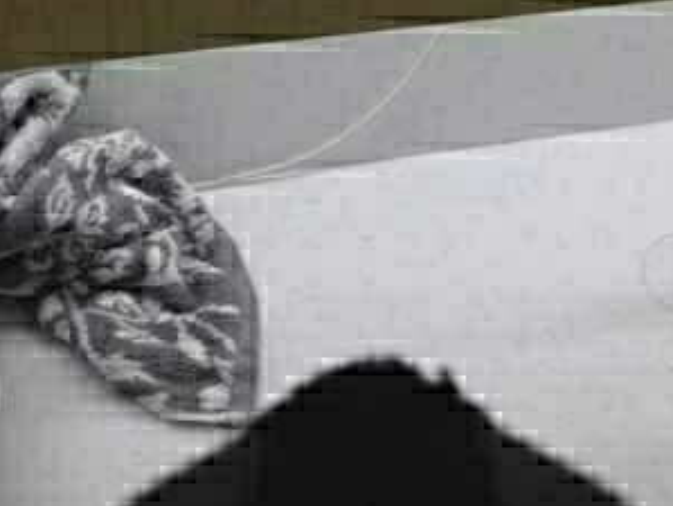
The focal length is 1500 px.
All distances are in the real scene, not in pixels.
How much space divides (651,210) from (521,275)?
104 mm

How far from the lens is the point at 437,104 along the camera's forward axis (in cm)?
86.9

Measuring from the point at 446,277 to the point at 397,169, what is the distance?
94 millimetres

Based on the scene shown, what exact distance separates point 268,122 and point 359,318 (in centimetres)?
12.4

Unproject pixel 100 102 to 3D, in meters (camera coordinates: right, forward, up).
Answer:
(-0.125, 0.802, 0.080)

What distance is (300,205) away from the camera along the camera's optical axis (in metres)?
0.876

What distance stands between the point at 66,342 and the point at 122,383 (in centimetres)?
4.2

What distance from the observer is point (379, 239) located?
0.856m

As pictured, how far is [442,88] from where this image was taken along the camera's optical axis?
862 mm

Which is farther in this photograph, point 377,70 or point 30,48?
point 377,70

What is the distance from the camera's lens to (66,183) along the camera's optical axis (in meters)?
0.767

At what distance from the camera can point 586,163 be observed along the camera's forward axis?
0.915 metres

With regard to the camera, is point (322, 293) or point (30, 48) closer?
point (30, 48)

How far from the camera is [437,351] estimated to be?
0.787m

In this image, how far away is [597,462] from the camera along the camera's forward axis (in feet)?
2.395

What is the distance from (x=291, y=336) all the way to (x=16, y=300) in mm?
143

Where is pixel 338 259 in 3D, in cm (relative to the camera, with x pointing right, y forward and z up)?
(0.2, 84.2, -0.4)

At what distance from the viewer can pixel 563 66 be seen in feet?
2.876

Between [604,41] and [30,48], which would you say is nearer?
[30,48]

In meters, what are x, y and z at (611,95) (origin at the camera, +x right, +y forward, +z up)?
(0.167, 0.906, 0.096)

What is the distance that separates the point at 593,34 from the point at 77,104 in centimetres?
29.8
